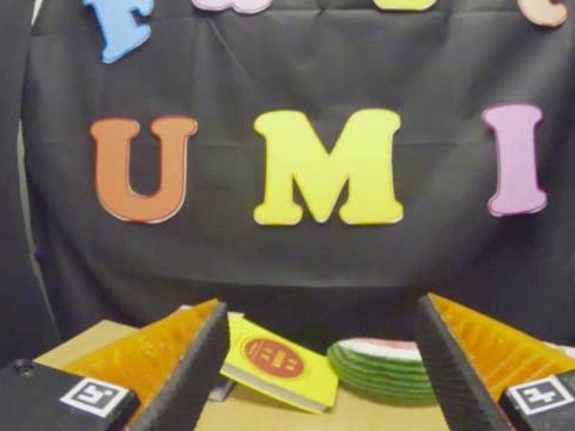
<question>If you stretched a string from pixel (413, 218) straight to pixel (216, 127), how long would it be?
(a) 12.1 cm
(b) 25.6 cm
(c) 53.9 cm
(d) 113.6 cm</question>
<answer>(c) 53.9 cm</answer>
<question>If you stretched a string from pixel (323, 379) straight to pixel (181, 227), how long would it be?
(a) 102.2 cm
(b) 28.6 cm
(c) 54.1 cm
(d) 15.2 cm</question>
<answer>(c) 54.1 cm</answer>
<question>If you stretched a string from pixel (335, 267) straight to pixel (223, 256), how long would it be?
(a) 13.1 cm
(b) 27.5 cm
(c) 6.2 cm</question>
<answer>(b) 27.5 cm</answer>
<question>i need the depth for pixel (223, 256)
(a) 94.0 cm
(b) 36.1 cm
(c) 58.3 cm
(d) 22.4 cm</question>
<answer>(a) 94.0 cm</answer>
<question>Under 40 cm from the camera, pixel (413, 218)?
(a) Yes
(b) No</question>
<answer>(b) No</answer>
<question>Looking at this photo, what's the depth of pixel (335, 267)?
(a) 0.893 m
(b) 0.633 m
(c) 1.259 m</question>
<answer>(a) 0.893 m</answer>
